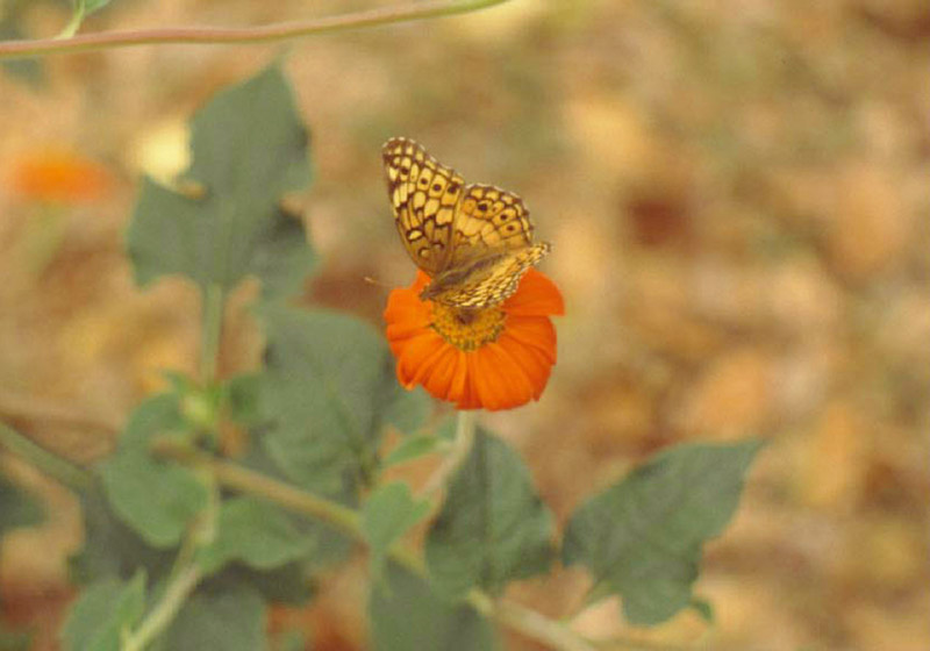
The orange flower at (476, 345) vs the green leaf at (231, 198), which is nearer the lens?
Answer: orange flower
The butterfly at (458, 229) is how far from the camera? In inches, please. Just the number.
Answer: 24.0
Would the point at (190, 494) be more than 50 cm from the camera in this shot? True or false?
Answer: True
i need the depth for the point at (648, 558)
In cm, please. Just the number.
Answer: 69.6
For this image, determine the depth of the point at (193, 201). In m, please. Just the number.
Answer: 0.766
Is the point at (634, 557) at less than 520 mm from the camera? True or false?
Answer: False
